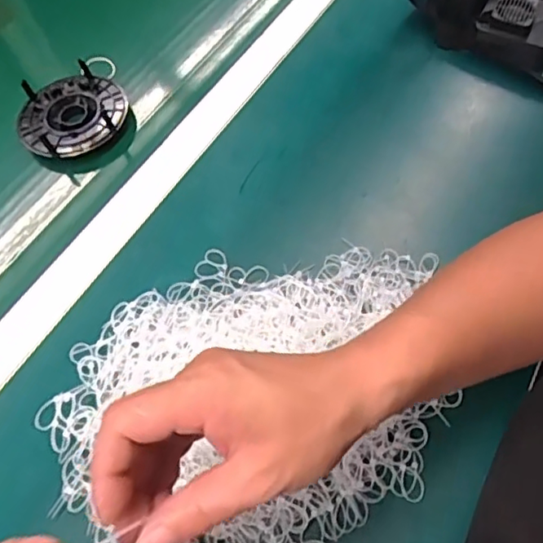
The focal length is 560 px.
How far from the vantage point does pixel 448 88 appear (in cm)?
54.5

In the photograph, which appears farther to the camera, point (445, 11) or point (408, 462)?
point (445, 11)

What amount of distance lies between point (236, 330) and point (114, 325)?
0.10m

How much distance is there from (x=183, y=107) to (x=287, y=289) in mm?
246

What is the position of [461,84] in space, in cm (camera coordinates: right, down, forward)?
(19.7, -19.5, 54.8)

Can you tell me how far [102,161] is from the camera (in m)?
0.56

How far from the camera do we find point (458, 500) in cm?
39.0

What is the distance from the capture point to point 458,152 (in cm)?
54.6

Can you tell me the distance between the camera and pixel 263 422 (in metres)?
0.27

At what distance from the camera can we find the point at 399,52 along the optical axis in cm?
56.1

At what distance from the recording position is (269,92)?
539mm

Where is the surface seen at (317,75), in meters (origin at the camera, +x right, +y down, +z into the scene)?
(0.046, -0.200, 0.550)

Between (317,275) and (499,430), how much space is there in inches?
6.95

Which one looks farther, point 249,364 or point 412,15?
point 412,15

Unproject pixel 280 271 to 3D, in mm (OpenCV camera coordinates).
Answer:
(9, -1, 477)

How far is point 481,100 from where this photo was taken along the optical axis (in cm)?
54.6

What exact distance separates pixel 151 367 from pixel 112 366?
0.120 feet

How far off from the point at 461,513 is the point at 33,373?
0.33 m

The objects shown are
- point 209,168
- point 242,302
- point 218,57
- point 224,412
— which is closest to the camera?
point 224,412

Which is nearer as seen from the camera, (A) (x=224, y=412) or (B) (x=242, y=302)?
(A) (x=224, y=412)

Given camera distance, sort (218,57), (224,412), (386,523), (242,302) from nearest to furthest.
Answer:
(224,412) → (386,523) → (242,302) → (218,57)

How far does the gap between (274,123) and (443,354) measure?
30.0cm

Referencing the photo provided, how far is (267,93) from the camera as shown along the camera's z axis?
0.54 m
